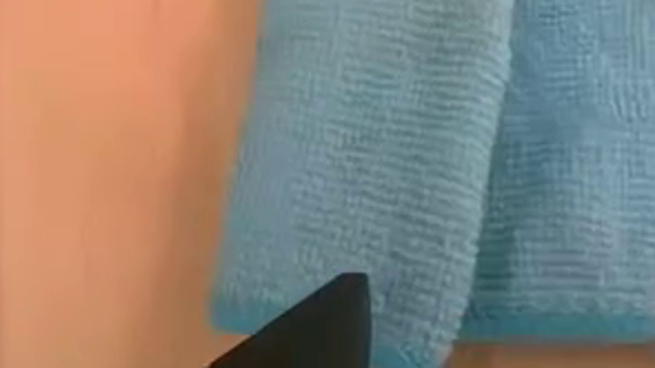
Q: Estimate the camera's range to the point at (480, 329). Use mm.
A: 123mm
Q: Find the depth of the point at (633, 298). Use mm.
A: 117mm
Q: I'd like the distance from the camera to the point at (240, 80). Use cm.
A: 14.9cm
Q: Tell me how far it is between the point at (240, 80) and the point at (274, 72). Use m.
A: 0.013m
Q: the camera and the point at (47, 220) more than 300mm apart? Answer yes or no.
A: no
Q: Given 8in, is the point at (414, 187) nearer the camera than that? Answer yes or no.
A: yes
